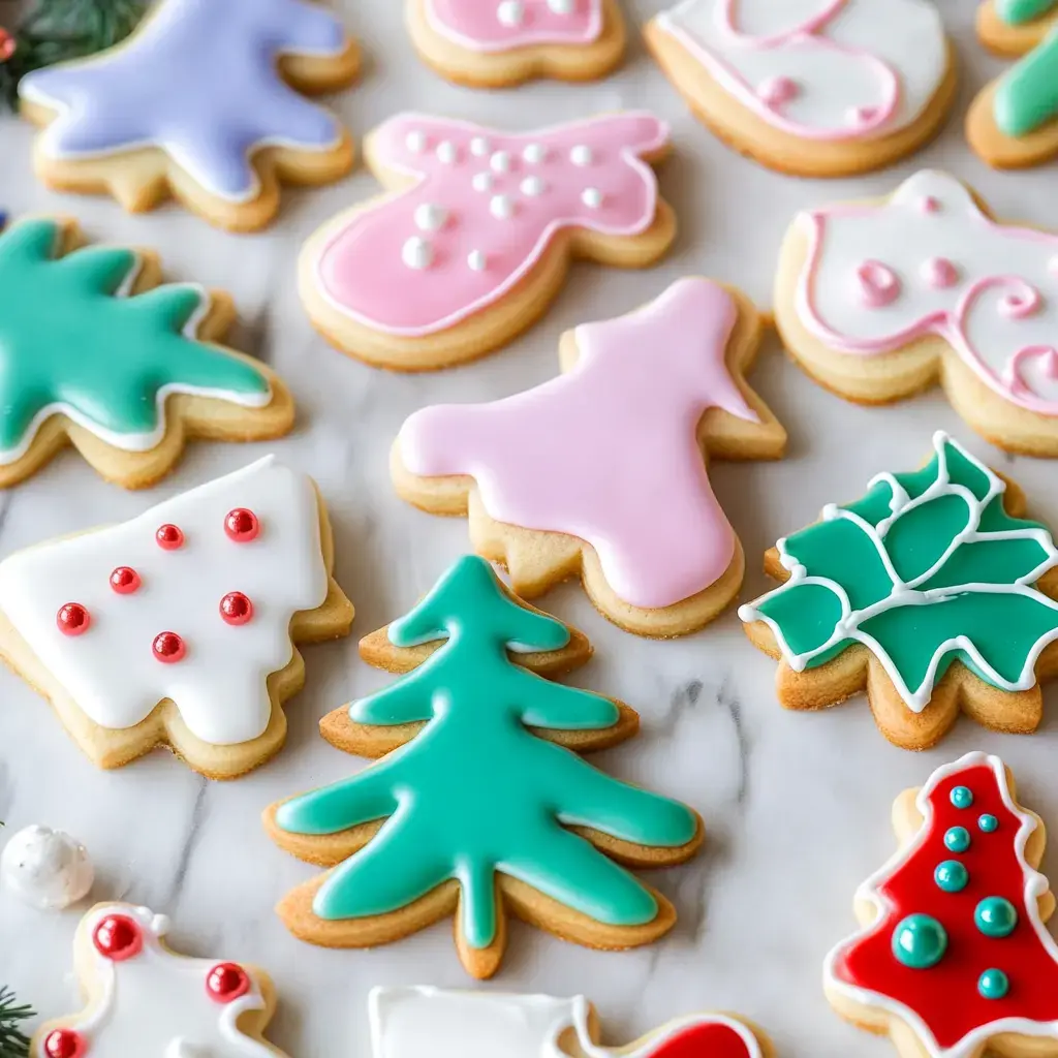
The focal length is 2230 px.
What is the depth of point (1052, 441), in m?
0.46
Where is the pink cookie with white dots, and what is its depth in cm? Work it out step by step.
Pixel: (480, 231)
Edges: (306, 305), (667, 146)
Apparent span = sqrt((667 - 306)^2 + (305 - 146)^2) = 394 px
Real span: about 8.5 cm
Depth = focal length * real span / apparent span = 2230 * 8.5 / 394 = 48.1 cm
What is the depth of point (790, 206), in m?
0.49
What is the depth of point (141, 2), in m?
0.52
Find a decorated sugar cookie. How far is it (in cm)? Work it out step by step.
Pixel: (480, 794)
Edges: (363, 642), (611, 950)
Apparent span = sqrt((611 - 363)^2 + (950 - 642)^2) = 395 px
Real span: about 7.4 cm
Depth = focal length * real span / apparent span = 2230 * 7.4 / 395 = 41.8 cm
